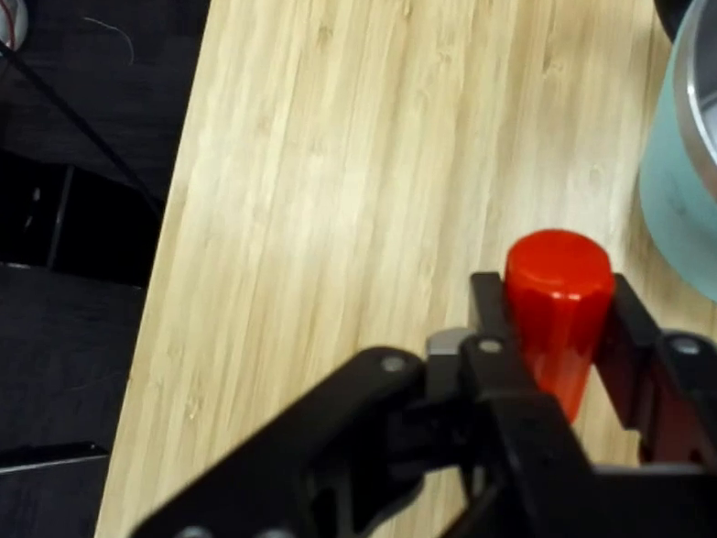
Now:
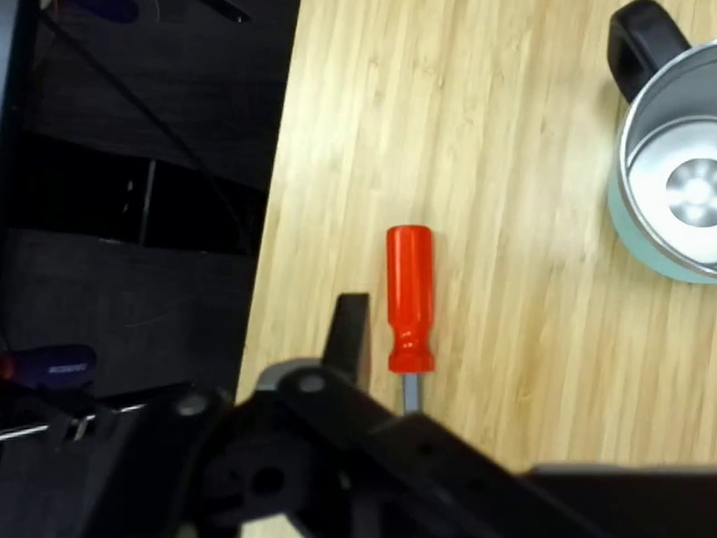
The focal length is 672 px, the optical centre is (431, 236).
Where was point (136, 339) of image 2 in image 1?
[88, 407]
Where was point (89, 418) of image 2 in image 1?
out of view
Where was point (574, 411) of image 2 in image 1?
hidden
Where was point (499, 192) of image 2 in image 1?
[487, 152]
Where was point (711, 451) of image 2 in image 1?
out of view
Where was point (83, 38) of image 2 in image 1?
[52, 82]
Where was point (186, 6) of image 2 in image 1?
[161, 48]
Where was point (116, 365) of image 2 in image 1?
[64, 436]
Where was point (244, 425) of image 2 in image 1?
on the gripper
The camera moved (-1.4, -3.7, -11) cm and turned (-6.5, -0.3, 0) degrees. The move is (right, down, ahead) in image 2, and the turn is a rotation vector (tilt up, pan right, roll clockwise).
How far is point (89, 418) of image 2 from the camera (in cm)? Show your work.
Match in image 1: out of view, so can't triangulate
Estimated depth ≈ 39.1 cm
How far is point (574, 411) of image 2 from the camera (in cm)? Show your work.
Match in image 1: hidden, so can't triangulate
Estimated depth ≈ 34.6 cm
